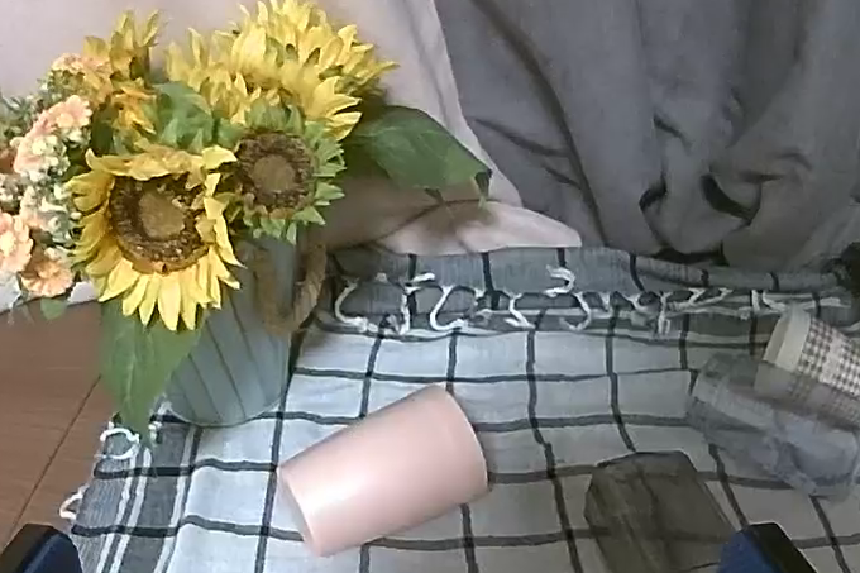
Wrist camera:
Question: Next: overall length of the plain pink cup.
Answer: Approximately 108 mm.

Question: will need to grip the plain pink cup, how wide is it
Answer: Approximately 68 mm.

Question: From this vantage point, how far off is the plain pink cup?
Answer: Approximately 417 mm.

